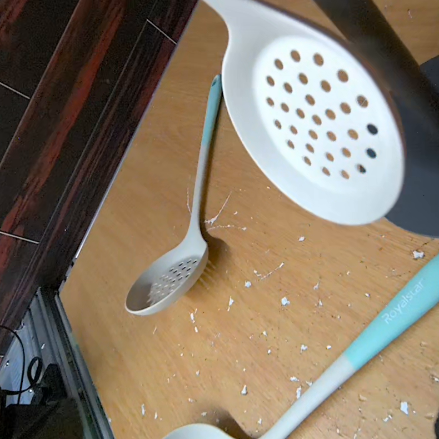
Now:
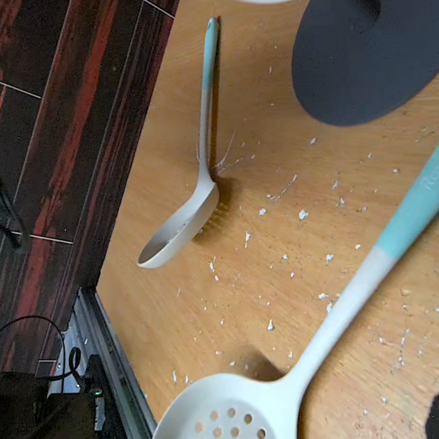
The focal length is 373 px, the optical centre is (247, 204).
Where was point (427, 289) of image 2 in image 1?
[378, 401]
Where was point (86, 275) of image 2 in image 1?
[48, 275]
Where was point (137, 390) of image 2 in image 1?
[97, 408]
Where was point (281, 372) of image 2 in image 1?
[250, 434]
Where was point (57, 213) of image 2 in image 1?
[28, 212]
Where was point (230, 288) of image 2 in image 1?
[209, 343]
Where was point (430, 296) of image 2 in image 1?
[380, 407]
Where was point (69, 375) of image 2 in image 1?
[29, 389]
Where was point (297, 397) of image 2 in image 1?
out of view
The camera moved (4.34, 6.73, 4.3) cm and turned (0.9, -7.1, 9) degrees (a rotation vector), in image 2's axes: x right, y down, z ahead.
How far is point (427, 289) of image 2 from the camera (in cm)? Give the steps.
Same point in image 1: (378, 401)
Lens distortion: small, but non-square pixels can throw off triangulation
Depth ≈ 18.7 cm
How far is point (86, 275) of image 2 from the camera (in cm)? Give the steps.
Same point in image 1: (48, 275)
Lens distortion: small, but non-square pixels can throw off triangulation
Depth ≈ 75.6 cm
